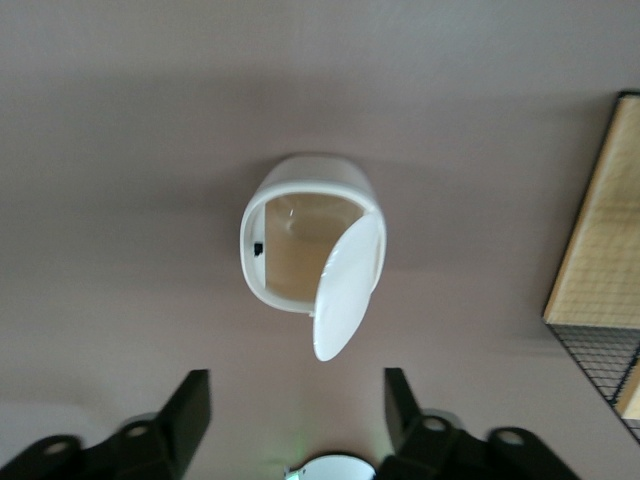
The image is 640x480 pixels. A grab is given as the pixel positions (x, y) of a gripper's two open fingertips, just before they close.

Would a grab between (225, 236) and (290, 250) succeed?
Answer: Yes

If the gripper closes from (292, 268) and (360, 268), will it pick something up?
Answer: Yes

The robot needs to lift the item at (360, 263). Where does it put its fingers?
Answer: [[305, 285], [403, 281]]

